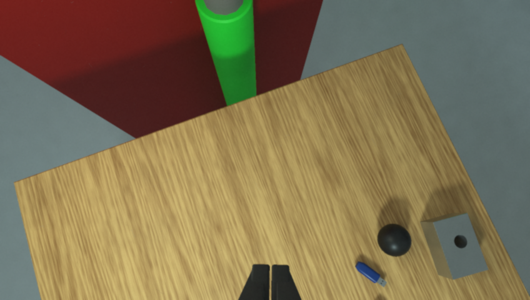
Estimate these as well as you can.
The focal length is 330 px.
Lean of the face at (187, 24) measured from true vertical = 0°
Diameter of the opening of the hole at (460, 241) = 17 mm
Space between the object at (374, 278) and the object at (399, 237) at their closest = 28 mm
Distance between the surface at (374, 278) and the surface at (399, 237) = 68 mm
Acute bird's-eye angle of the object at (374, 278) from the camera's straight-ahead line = 57°
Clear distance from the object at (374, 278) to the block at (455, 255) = 74 mm
